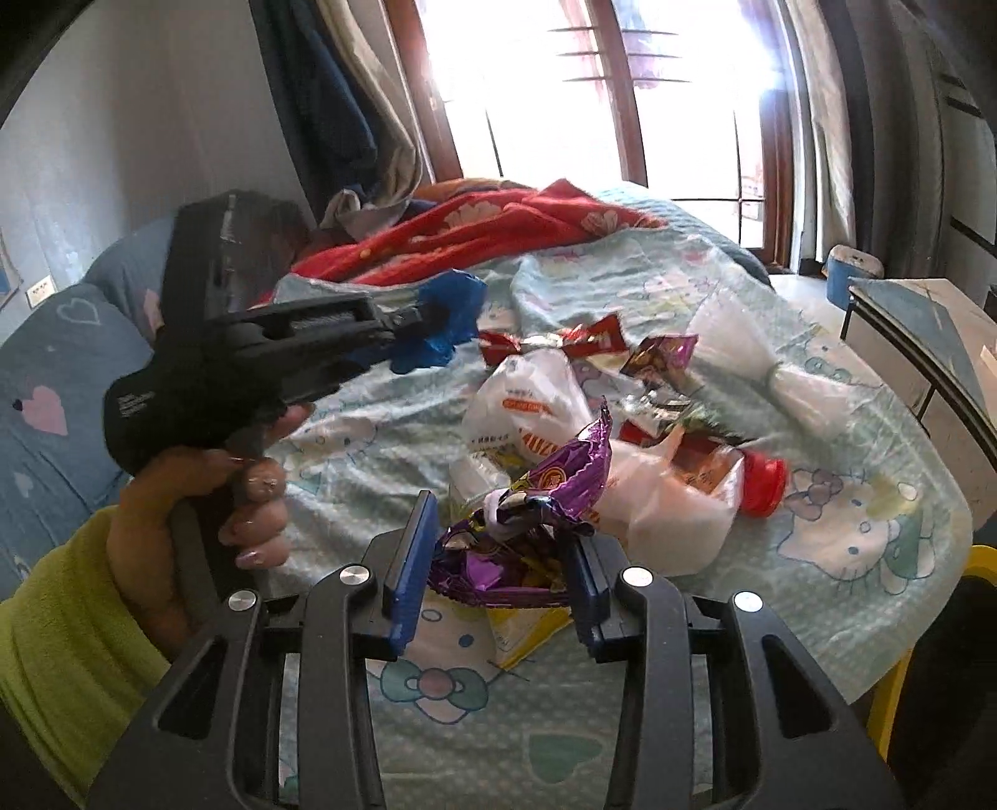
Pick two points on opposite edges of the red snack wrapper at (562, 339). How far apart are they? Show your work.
Physical size: about 10.9 cm
Edge pixels: (481, 351), (621, 332)
Size in the image = sqrt((621 - 481)^2 + (351 - 332)^2) = 141 px
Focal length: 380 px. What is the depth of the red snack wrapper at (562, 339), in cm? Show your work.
Depth = focal length * physical size / size in the image = 380 * 10.9 / 141 = 29.4 cm
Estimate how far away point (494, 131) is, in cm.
132.7
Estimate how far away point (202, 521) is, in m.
0.12
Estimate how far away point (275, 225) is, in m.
1.29
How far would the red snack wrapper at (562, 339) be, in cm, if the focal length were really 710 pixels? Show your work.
Depth = focal length * physical size / size in the image = 710 * 10.9 / 141 = 54.9 cm
